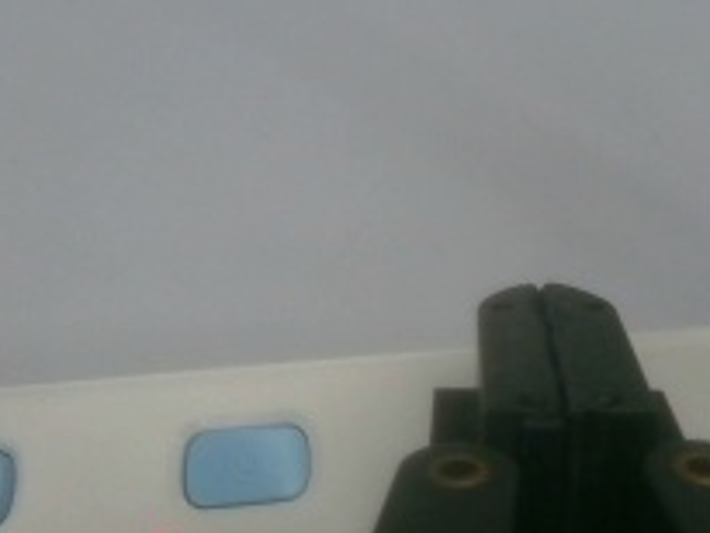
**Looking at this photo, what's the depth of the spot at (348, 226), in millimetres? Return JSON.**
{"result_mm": 165}

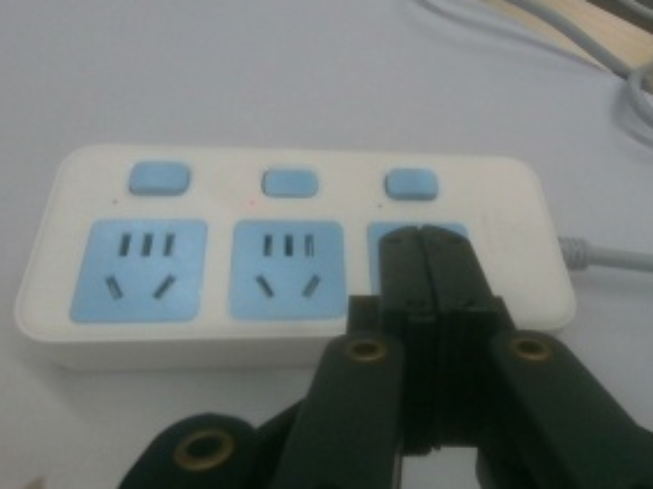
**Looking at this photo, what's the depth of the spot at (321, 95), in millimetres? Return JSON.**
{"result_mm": 240}

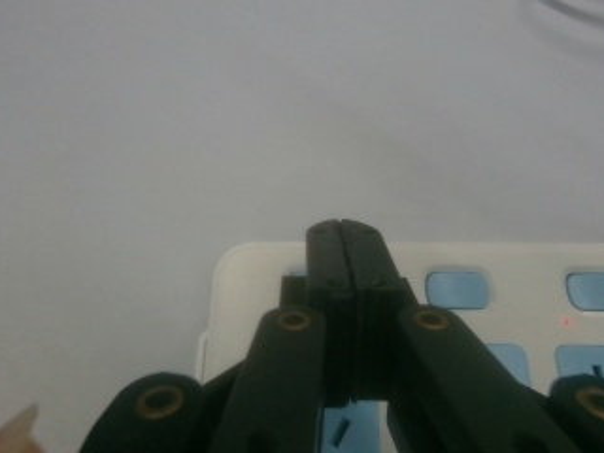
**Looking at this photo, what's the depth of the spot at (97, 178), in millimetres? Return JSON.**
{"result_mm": 177}

